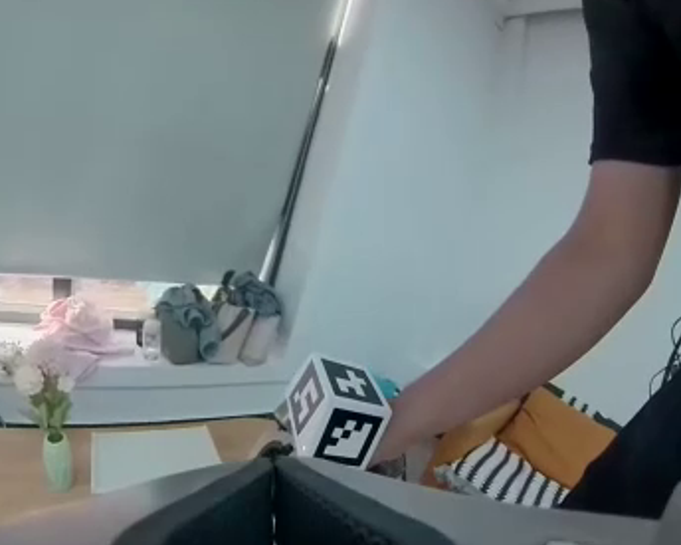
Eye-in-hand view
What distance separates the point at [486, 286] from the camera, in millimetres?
Approx. 1743 millimetres
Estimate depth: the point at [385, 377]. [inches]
Approx. 71.7 inches
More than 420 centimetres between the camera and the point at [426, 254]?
No
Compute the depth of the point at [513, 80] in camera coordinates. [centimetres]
Approx. 170.0 centimetres
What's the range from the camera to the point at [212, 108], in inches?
Approx. 41.4 inches
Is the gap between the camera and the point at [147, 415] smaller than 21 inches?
No
